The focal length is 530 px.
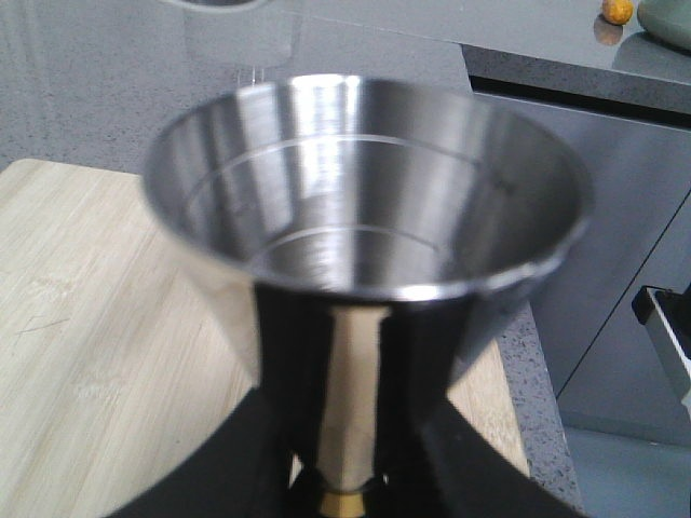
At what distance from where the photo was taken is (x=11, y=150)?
1.183ft

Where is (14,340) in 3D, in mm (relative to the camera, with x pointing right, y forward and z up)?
(-137, 222, -43)

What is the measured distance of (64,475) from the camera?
0.182 meters

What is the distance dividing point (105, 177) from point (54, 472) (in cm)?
18.6

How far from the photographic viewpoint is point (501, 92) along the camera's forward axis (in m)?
0.756

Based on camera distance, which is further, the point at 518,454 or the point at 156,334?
the point at 156,334

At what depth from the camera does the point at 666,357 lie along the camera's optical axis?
0.438m

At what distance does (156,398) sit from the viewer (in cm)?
21.0

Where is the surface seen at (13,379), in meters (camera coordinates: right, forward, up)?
(-0.128, 0.207, -0.055)

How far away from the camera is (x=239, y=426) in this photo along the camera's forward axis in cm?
7.5

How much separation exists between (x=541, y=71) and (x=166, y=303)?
637 mm

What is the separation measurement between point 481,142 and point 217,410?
16.8 cm

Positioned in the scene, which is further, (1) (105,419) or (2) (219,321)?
(1) (105,419)

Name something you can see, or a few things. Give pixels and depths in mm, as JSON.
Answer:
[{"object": "upright jigger", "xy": [366, 205], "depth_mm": 92}]

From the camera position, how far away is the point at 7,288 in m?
0.242

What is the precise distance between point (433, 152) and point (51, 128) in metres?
0.386

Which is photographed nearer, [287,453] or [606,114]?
[287,453]

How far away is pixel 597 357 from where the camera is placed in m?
1.073
